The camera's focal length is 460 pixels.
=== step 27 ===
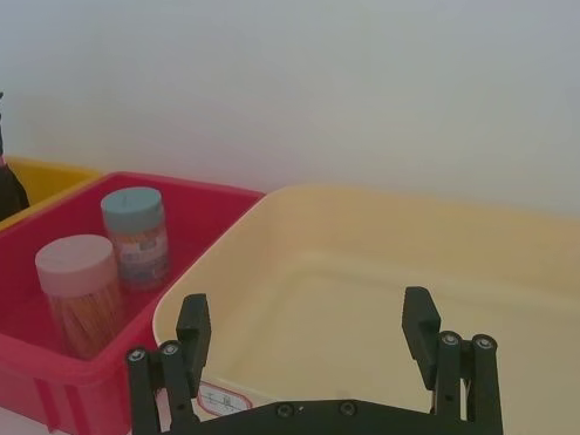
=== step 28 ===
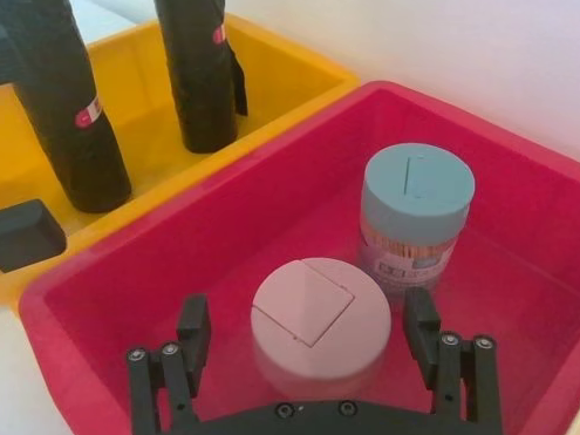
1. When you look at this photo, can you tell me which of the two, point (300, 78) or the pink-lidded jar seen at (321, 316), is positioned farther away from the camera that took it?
point (300, 78)
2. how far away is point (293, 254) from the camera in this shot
approximately 28.0 cm
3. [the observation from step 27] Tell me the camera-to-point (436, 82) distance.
approximately 38.0 cm
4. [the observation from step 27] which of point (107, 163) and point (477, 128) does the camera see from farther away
point (107, 163)
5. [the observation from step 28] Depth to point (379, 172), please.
approximately 21.0 cm
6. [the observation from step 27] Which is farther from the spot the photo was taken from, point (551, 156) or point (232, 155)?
point (232, 155)
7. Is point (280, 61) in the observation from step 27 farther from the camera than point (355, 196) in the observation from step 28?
yes
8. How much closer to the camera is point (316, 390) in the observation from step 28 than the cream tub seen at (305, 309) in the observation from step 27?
24.2 cm
